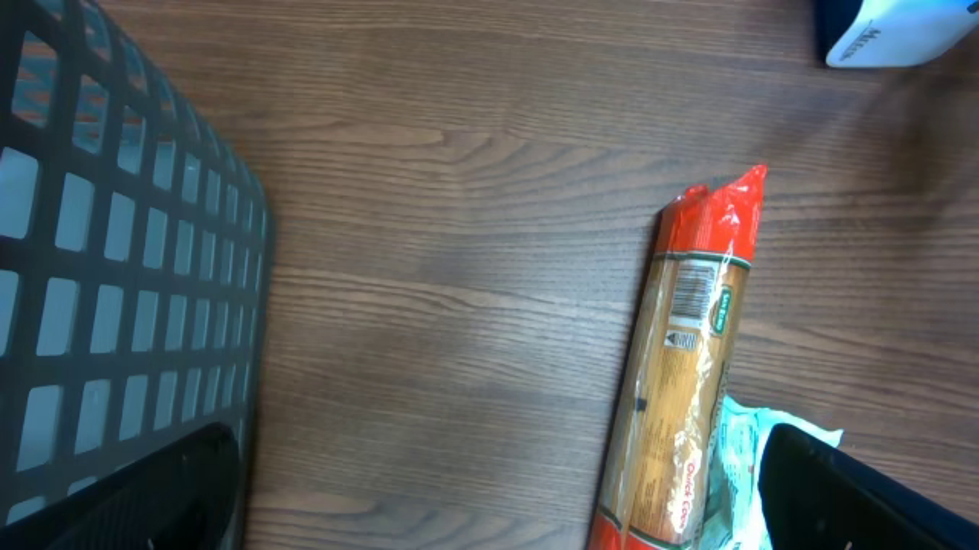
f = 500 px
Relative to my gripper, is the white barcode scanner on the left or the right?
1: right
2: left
1
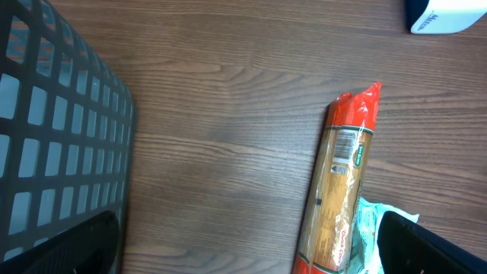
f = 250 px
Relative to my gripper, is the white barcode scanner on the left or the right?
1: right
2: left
1
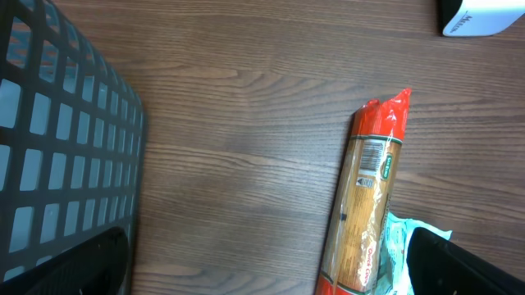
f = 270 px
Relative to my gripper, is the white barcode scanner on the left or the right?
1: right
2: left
1
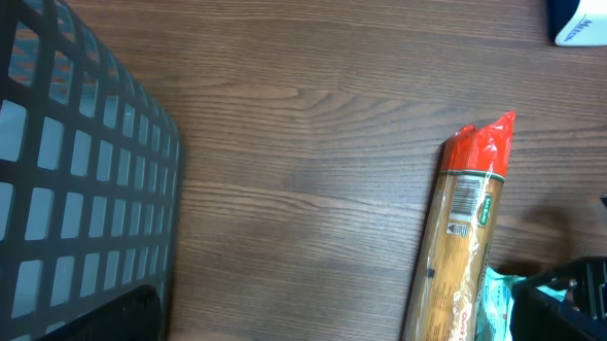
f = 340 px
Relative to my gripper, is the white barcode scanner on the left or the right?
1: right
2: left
1
